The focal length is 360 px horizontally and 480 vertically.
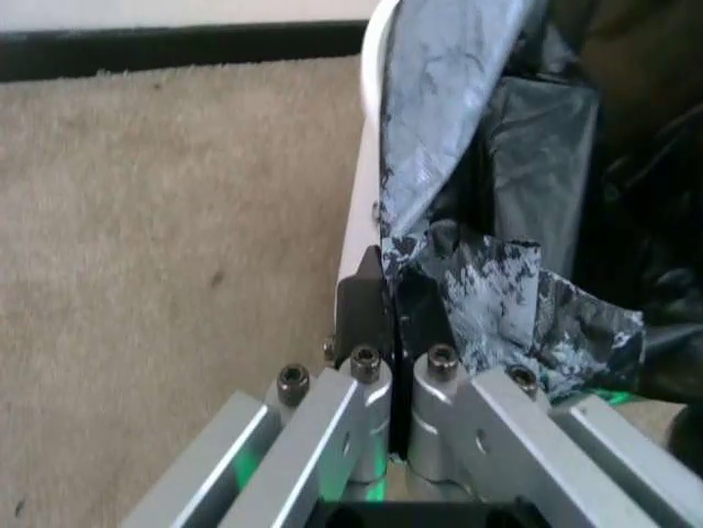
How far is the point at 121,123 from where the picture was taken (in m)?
0.497

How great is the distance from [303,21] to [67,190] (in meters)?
0.397

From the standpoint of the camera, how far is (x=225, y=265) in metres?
0.444

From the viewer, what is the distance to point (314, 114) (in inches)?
23.35

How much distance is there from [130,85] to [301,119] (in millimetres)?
256

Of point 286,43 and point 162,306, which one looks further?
point 286,43

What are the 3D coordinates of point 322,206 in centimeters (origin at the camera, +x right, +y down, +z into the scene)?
(-3.7, -6.5, 52.4)

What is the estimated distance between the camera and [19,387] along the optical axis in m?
0.342

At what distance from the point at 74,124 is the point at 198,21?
205mm

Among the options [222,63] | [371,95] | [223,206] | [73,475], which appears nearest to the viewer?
[371,95]

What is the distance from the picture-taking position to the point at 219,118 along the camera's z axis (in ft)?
1.778

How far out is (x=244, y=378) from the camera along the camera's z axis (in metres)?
0.391

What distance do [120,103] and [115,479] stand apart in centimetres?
38.8

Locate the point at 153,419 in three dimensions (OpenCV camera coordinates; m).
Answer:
(-0.196, 0.116, 0.355)

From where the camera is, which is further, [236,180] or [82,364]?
[236,180]

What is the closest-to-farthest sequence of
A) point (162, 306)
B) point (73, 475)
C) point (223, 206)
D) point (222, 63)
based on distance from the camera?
point (73, 475) → point (162, 306) → point (223, 206) → point (222, 63)

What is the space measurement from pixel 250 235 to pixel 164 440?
0.678ft

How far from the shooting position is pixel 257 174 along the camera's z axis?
516 millimetres

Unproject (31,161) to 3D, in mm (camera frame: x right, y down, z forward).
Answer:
(-400, -99, 445)

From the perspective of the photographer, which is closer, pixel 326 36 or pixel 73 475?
pixel 73 475

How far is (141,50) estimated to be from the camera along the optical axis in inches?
20.59

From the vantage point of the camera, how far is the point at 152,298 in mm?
406

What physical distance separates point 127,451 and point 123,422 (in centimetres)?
2.2
